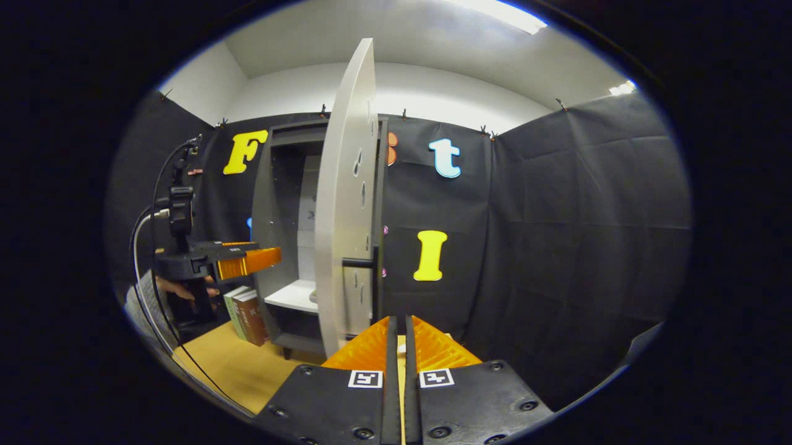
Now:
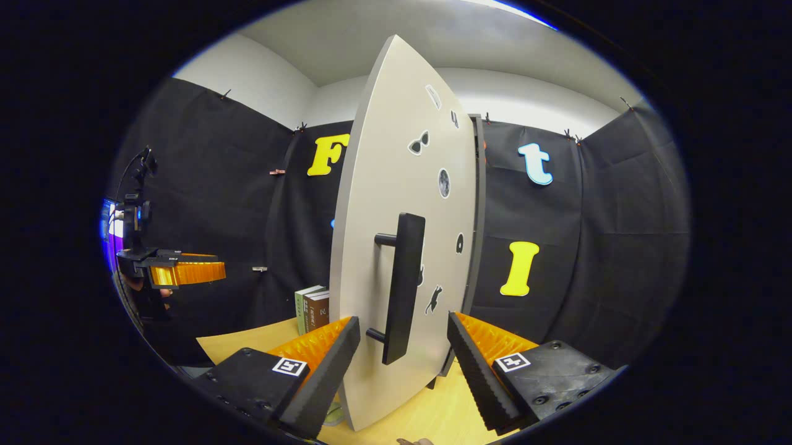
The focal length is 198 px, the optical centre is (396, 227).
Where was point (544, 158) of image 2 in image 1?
[455, 153]
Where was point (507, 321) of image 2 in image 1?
[426, 304]
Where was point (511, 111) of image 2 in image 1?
[430, 107]
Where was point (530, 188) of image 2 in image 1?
[438, 180]
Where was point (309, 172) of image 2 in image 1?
[225, 170]
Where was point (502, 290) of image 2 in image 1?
[416, 276]
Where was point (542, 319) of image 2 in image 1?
[460, 303]
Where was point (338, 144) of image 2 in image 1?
[254, 141]
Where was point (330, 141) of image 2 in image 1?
[248, 138]
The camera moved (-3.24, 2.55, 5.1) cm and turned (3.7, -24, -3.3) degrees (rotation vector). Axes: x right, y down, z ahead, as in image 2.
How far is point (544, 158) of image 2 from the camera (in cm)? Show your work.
In image 1: (455, 153)
Lens distortion: too large to triangulate
Depth by eye ≈ 76.8 cm
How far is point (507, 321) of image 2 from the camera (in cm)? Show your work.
In image 1: (426, 304)
Lens distortion: too large to triangulate
Depth by eye ≈ 76.8 cm
